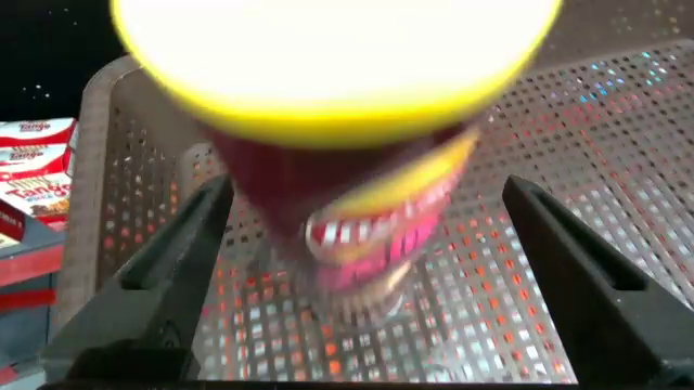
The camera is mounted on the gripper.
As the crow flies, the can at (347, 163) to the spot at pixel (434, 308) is 21 centimeters.
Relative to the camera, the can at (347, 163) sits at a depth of 6 centimeters.
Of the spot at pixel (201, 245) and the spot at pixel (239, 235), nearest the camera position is the spot at pixel (201, 245).
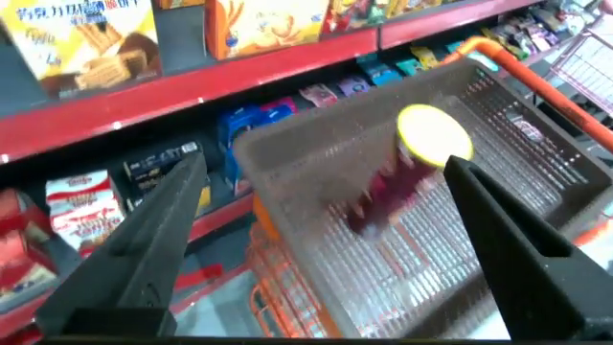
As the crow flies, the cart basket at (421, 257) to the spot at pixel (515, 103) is 35 centimeters.
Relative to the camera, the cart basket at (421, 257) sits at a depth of 47 centimeters.
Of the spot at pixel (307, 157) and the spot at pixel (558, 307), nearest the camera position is the spot at pixel (558, 307).
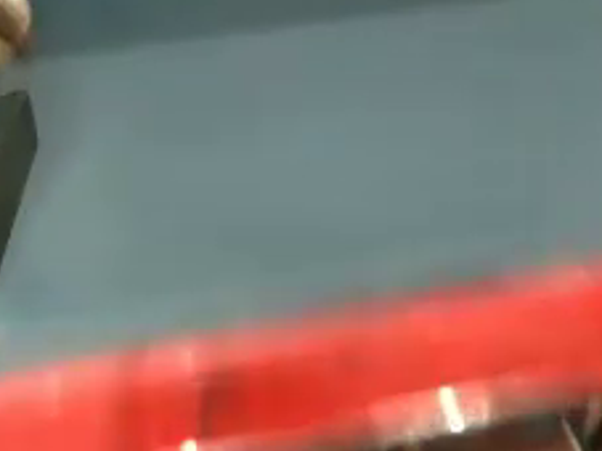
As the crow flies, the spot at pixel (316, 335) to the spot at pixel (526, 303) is 6 centimeters.
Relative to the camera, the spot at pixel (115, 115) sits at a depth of 28 centimeters.
